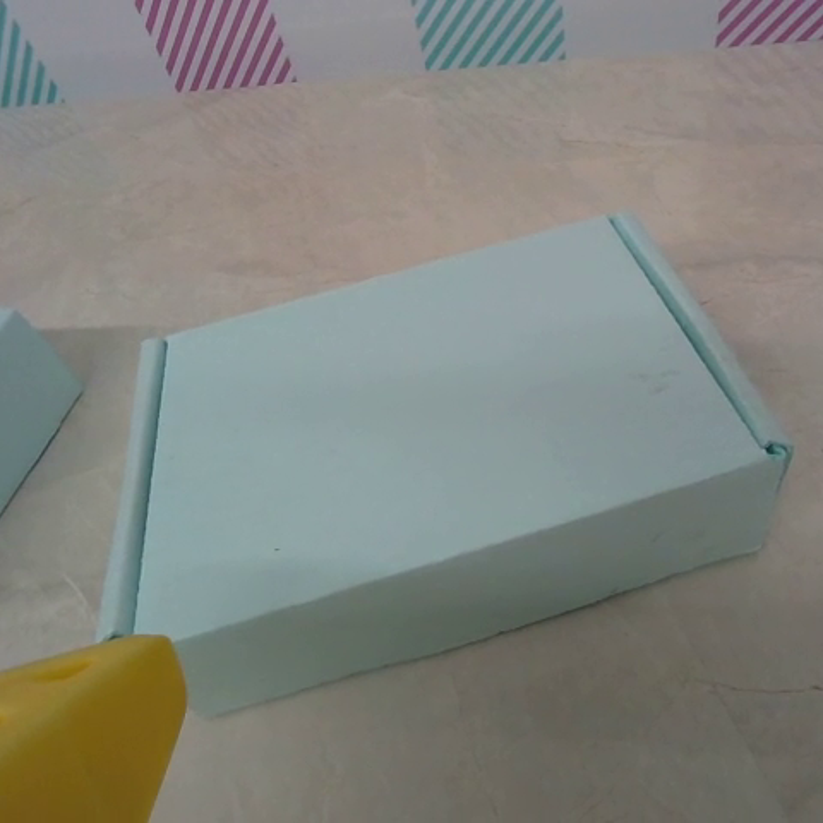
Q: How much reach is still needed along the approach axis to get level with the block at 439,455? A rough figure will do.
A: 7 centimetres.
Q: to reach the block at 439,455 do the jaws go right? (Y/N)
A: N.
